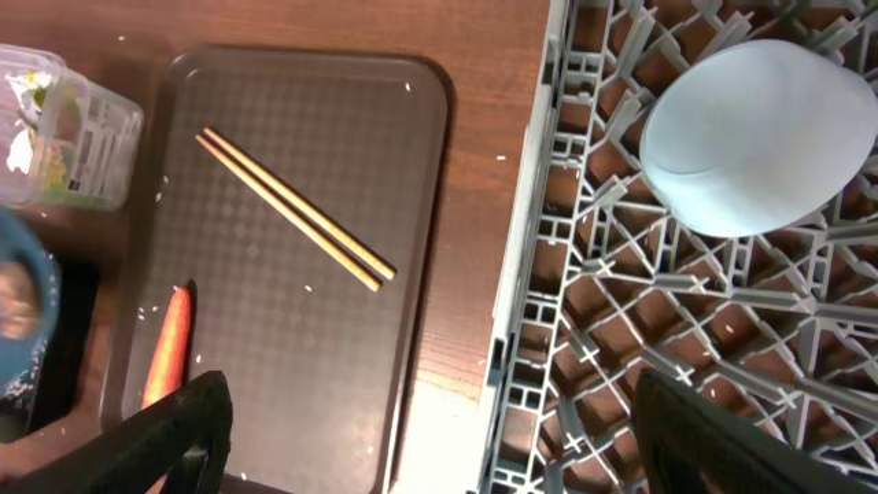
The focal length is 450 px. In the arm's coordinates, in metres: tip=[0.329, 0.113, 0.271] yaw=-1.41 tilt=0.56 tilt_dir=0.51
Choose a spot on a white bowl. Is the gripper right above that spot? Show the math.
White bowl: pixel (760, 131)
Where the gripper would land: (498, 329)
Offset right in the image ~ 0.145 m
Offset up in the image ~ 0.111 m
Image right, in the arm's axes = (cos(yaw), sin(yaw)) = (cos(-1.41), sin(-1.41)) = (0.160, -0.987)
Image up, in the arm's axes = (-sin(yaw), cos(yaw)) = (0.987, 0.160)
Move = offset right * image right + offset up * image up = 0.145 * (0.160, -0.987) + 0.111 * (0.987, 0.160) = (0.133, -0.125) m
Goal = tip + move = (0.329, 0.113) + (0.133, -0.125) = (0.462, -0.012) m
Length of the move = sqrt(0.133**2 + (-0.125)**2) = 0.183 m
Lined up (within 0.02 m)? 0.183 >= 0.02, so no
